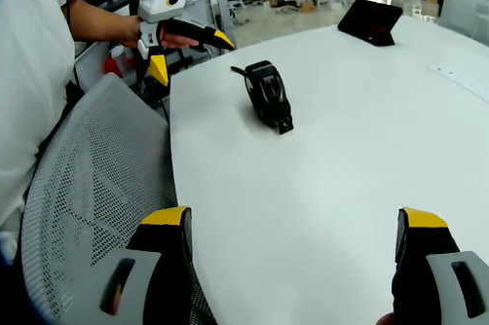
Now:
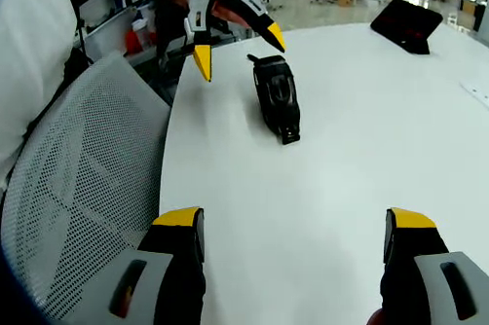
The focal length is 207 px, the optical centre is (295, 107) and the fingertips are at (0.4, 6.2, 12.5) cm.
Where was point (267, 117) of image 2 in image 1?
[262, 113]
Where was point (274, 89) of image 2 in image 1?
[267, 86]
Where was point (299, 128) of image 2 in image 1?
[291, 119]
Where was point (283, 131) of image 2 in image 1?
[279, 123]
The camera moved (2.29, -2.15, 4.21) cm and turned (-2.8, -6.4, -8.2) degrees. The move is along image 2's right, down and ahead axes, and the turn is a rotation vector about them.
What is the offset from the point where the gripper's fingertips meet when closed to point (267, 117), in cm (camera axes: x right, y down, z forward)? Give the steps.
Same point in image 1: (262, 113)
Lens distortion: small
Without the rotation = (262, 113) rotated by (2.8, 6.4, 8.2) degrees = (286, 100)
Shift in x = 286 − 267 = 19 px
Pixels from centre = 286 − 295 = -9 px
Depth = (focal length × move right − pixels from centre × move ahead) ÷ shift = (207 × 2.29 − (-9) × 4.21) ÷ 19 = (474.03 − (-37.89)) ÷ 19 = 511.92 ÷ 19 = 26.9 cm
Right of the camera = (x − centre x) × depth ÷ focal length = (267 − 295) × 26.9 ÷ 207 = -3.6 cm
Down from the camera = (y − centre y) × depth ÷ focal length = (117 − 107) × 26.9 ÷ 207 = 1.3 cm
From the fingertips = (right, down, depth) − fingertips = (-3.6, 1.3, 26.9) − (0.4, 6.2, 12.5) = (-4.0, -4.9, 14.4) cm
Between the fingers? no
